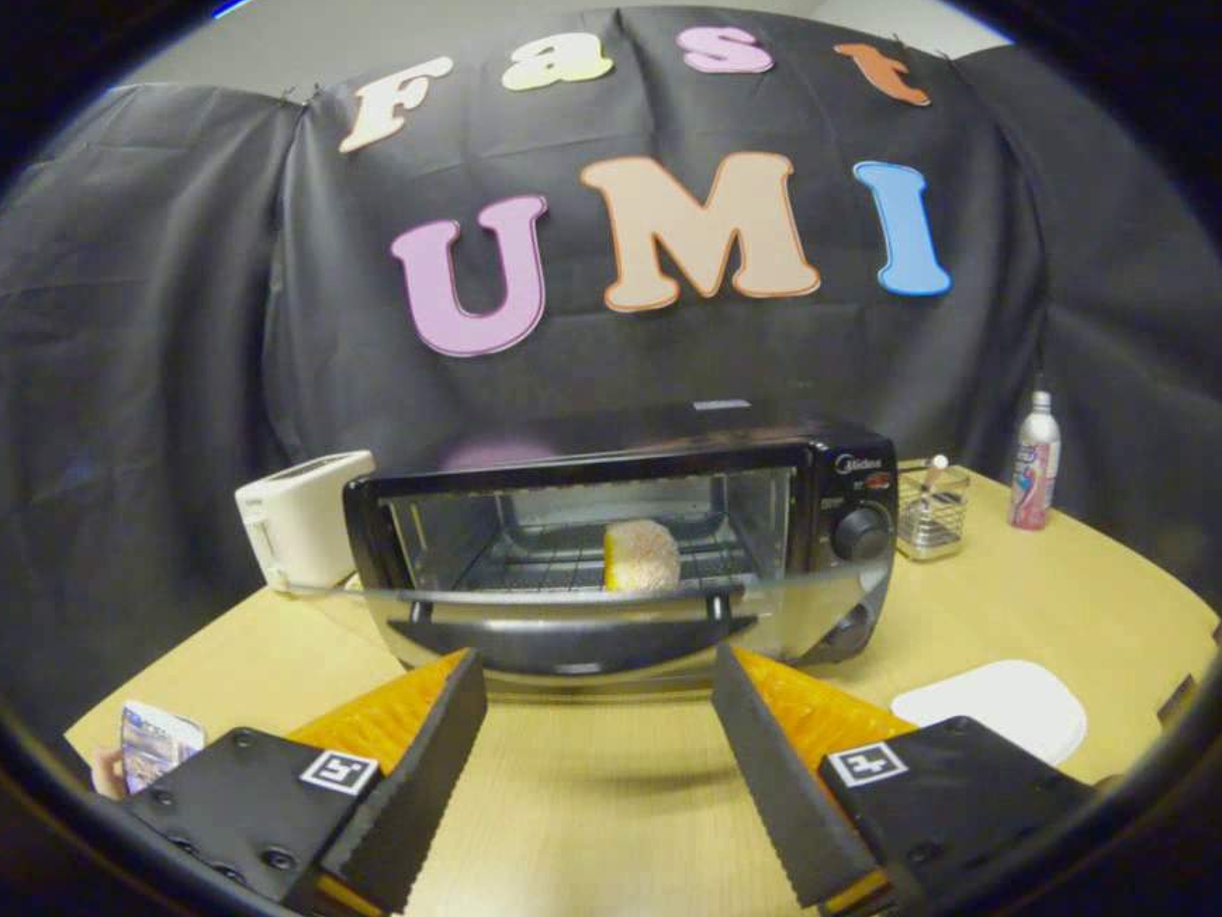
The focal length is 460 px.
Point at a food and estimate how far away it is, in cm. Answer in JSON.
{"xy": [641, 557], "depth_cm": 27.6}
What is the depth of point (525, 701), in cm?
31.0
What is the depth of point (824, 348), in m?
0.66
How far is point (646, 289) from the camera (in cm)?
66.0
